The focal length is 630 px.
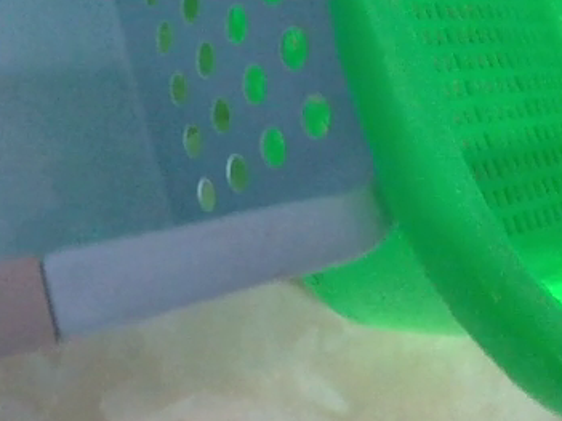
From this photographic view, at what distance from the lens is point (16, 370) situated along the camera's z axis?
0.477ft

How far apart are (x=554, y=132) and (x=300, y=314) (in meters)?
0.161

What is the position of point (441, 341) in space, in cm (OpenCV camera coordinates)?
(5.4, 4.4, 21.2)

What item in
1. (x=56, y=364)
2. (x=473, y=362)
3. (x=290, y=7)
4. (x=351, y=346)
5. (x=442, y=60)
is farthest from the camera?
(x=442, y=60)

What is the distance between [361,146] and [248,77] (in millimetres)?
37

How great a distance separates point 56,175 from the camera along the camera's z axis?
6.33 inches

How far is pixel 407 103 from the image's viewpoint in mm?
99

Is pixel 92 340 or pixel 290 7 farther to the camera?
pixel 92 340

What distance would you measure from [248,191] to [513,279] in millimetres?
65

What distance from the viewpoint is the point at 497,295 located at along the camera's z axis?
95 millimetres

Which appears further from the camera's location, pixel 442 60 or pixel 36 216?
pixel 442 60

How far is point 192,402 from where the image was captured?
0.163 m

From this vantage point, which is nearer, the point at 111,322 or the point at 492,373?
the point at 111,322

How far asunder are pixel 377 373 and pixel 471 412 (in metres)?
0.040

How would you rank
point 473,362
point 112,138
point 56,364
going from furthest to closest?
1. point 473,362
2. point 112,138
3. point 56,364

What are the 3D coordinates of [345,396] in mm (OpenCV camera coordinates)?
(19, 55, 187)

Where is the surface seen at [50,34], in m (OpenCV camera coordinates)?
(-0.063, -0.048, 0.171)

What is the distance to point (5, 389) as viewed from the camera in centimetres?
14.3

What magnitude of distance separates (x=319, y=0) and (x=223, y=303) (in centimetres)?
9.1

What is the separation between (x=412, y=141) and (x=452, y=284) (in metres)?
0.023

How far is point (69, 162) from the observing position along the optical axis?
0.163m

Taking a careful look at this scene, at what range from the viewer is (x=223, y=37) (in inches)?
5.58

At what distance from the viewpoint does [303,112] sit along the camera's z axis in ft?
0.403
